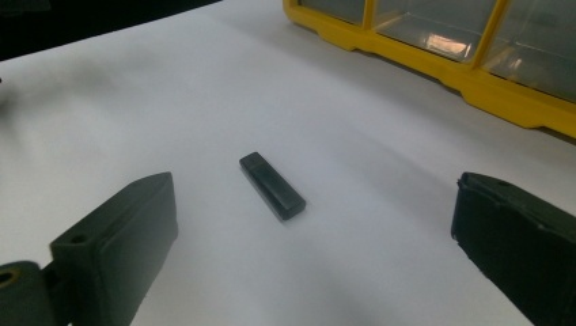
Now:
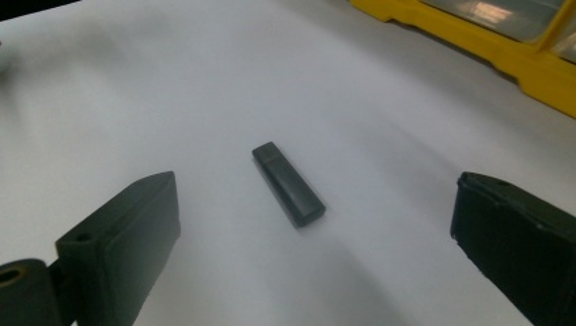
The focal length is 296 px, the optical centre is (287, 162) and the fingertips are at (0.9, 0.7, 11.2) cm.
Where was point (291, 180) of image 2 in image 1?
[275, 182]
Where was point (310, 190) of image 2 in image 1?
[292, 189]
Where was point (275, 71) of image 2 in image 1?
[256, 94]
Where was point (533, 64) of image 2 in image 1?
[470, 79]
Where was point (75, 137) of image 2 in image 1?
[74, 158]
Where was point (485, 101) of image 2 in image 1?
[436, 110]
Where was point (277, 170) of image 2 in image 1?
[262, 174]
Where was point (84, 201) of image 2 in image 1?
[85, 212]
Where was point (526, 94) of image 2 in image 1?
[468, 104]
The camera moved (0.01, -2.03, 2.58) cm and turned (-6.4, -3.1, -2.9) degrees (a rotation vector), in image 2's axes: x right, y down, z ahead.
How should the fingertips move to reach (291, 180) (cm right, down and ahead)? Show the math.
In image 1: (275, 182)
Lens distortion: small
Without the rotation = (275, 182) rotated by (6.4, 3.1, 2.9) degrees = (291, 149)
Shift in y = 149 - 180 = -31 px
Pixels from centre = 149 - 162 = -13 px
Depth = (focal length × move down - pixels from centre × move ahead) / shift = (296 × (-2.03) - (-13) × 2.58) / (-31) = (-600.88 - (-33.54)) / (-31) = -567.34 / (-31) = 18.3 cm
Right of the camera = (x - centre x) × depth / focal length = (291 - 287) × 18.3 / 296 = 0.2 cm
Down from the camera = (y - centre y) × depth / focal length = (180 - 162) × 18.3 / 296 = 1.1 cm
From the fingertips = (right, down, depth) - fingertips = (0.2, 1.1, 18.3) - (0.9, 0.7, 11.2) = (-0.7, 0.4, 7.1) cm
Is that point where the fingertips would close? no
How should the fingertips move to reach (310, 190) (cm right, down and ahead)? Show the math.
In image 1: (292, 189)
Lens distortion: small
Without the rotation = (292, 189) rotated by (6.4, 3.1, 2.9) degrees = (307, 157)
Shift in y = 157 - 190 = -33 px
Pixels from centre = 157 - 162 = -5 px
Depth = (focal length × move down - pixels from centre × move ahead) / shift = (296 × (-2.03) - (-5) × 2.58) / (-33) = (-600.88 - (-12.9)) / (-33) = -587.98 / (-33) = 17.8 cm
Right of the camera = (x - centre x) × depth / focal length = (310 - 287) × 17.8 / 296 = 1.4 cm
Down from the camera = (y - centre y) × depth / focal length = (190 - 162) × 17.8 / 296 = 1.7 cm
From the fingertips = (right, down, depth) - fingertips = (1.4, 1.7, 17.8) - (0.9, 0.7, 11.2) = (0.5, 1.0, 6.6) cm
Is that point where the fingertips would close? no
